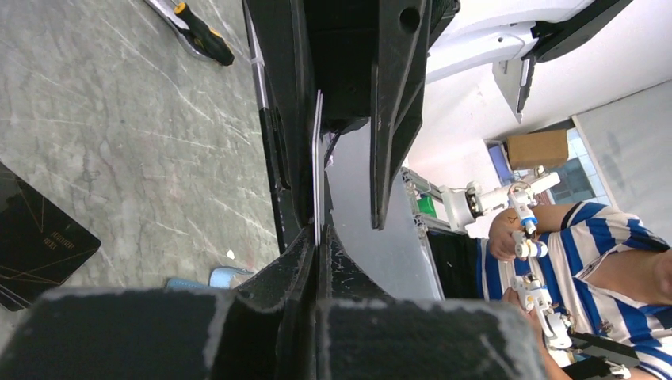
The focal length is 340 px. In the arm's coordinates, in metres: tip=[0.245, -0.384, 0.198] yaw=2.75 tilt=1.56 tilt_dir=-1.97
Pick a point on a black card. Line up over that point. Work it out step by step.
Black card: pixel (47, 245)
Where the gripper would land: (321, 232)
Offset right in the image ≈ -0.060 m
Offset up in the image ≈ 0.026 m, after correcting for the viewing angle (in raw pixels, the point is below the landing spot)
Image right, in the arm's axes = (cos(yaw), sin(yaw)) = (cos(2.75), sin(2.75)) = (-0.924, 0.382)
Image up, in the arm's axes = (-sin(yaw), cos(yaw)) = (-0.382, -0.924)
Move = offset right × image right + offset up × image up = -0.060 × (-0.924, 0.382) + 0.026 × (-0.382, -0.924) = (0.046, -0.047) m
Target = tip + move = (0.245, -0.384) + (0.046, -0.047) = (0.291, -0.431) m
Length of the move = √(0.046² + (-0.047)²) = 0.066 m
Lined up before the move (within 0.02 m)? 0.066 ≥ 0.02, so no
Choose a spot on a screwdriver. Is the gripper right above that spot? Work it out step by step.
Screwdriver: pixel (208, 39)
Where the gripper would land: (321, 232)
Offset right in the image ≈ -0.032 m
Offset up in the image ≈ 0.301 m
Image right, in the arm's axes = (cos(yaw), sin(yaw)) = (cos(2.75), sin(2.75)) = (-0.924, 0.382)
Image up, in the arm's axes = (-sin(yaw), cos(yaw)) = (-0.382, -0.924)
Move = offset right × image right + offset up × image up = -0.032 × (-0.924, 0.382) + 0.301 × (-0.382, -0.924) = (-0.085, -0.290) m
Target = tip + move = (0.245, -0.384) + (-0.085, -0.290) = (0.160, -0.674) m
Length of the move = √((-0.085)² + (-0.290)²) = 0.302 m
Lined up (within 0.02 m)? 0.302 ≥ 0.02, so no
